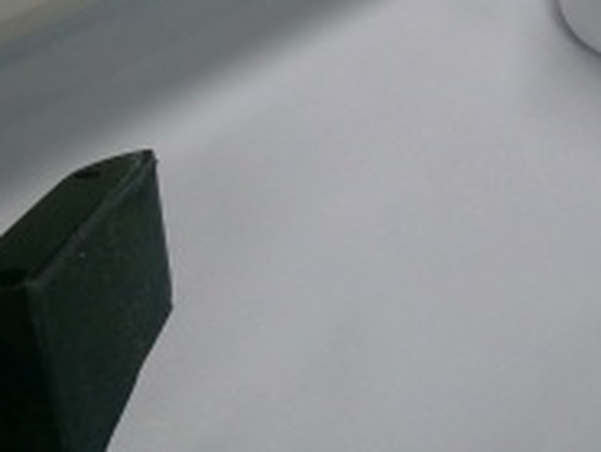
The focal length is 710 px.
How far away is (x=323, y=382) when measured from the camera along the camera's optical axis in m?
0.21

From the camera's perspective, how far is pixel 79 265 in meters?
0.08

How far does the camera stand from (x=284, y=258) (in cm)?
22.5

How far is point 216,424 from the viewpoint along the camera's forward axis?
200mm

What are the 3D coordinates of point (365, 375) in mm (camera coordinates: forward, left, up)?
(216, -20, -46)

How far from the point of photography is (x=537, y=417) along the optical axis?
223 millimetres

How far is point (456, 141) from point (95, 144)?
5.02 inches

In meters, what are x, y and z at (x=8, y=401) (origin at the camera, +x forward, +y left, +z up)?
(0.077, 0.031, -0.019)

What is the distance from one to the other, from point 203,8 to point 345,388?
0.472ft

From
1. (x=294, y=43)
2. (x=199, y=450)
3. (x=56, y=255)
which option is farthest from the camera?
(x=294, y=43)

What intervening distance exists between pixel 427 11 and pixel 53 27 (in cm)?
14.3

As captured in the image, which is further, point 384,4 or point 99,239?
point 384,4

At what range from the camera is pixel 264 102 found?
247 mm

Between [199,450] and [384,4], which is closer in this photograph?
[199,450]

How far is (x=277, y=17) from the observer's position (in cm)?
26.4

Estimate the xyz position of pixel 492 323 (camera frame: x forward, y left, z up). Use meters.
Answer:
(0.234, -0.065, -0.033)

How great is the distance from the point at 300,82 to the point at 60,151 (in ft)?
0.28

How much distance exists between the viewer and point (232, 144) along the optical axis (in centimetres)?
23.8

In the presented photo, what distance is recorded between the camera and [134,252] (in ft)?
0.32

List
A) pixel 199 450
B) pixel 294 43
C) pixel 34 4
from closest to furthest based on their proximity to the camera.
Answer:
1. pixel 199 450
2. pixel 34 4
3. pixel 294 43

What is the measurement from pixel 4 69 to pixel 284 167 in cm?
9.3

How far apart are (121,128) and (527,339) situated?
0.495 ft

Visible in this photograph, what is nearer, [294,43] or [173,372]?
[173,372]
